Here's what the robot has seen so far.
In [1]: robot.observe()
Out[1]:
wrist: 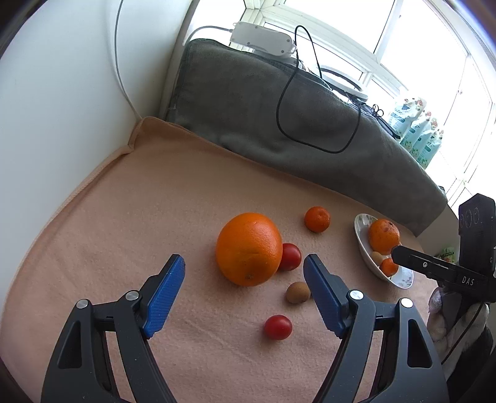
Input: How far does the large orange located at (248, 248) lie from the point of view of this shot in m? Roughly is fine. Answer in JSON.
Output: {"estimate_m": 0.15}
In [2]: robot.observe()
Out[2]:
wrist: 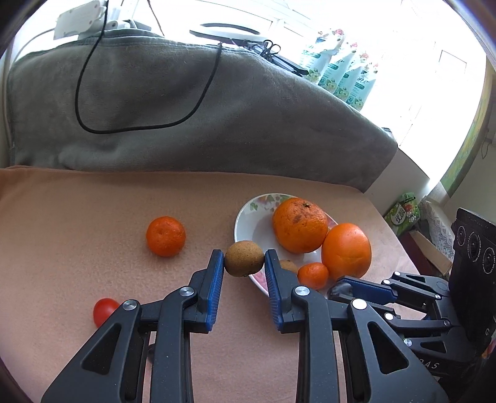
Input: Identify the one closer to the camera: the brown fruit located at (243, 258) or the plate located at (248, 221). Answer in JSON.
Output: {"estimate": "brown fruit"}
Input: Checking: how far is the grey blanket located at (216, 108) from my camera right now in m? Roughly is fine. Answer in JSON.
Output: {"estimate_m": 0.21}
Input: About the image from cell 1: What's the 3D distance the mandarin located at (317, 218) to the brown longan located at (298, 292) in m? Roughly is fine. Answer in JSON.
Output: {"estimate_m": 0.13}
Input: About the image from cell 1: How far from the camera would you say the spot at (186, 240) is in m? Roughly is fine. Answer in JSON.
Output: {"estimate_m": 0.19}
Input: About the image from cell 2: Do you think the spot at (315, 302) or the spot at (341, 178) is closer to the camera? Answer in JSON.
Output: {"estimate": "spot at (315, 302)"}
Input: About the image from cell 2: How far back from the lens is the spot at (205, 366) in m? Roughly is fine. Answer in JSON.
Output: {"estimate_m": 0.12}
